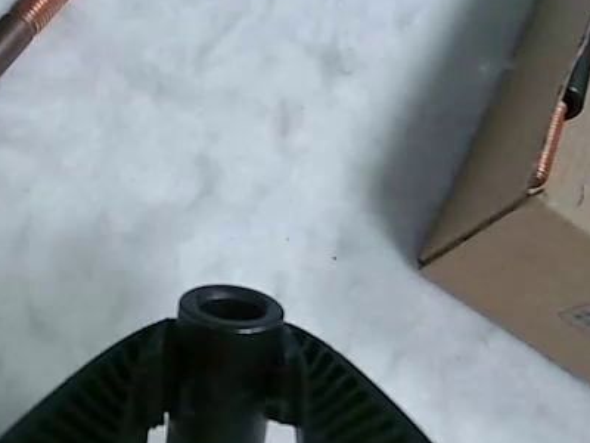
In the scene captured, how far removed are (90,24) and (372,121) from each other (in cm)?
9.0

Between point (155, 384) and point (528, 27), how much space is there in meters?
0.195

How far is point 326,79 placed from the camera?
0.213 meters

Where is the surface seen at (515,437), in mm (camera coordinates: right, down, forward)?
(60, 59, 183)

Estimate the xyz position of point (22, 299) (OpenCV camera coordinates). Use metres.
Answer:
(-0.065, 0.019, 0.156)

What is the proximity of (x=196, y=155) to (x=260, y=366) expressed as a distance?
0.083m

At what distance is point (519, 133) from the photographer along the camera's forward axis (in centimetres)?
18.4

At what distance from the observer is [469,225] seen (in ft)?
0.569

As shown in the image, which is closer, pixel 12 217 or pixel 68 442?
pixel 68 442

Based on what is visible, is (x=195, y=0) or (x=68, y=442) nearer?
(x=68, y=442)

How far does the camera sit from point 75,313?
15.8cm

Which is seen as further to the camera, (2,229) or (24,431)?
(2,229)

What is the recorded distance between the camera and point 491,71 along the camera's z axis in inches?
9.33

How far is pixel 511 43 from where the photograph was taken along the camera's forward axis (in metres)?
0.246

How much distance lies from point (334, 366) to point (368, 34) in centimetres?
14.2

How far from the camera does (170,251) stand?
173 mm

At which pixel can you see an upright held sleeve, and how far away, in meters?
(226,411), 0.119 meters

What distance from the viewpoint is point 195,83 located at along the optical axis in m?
0.197
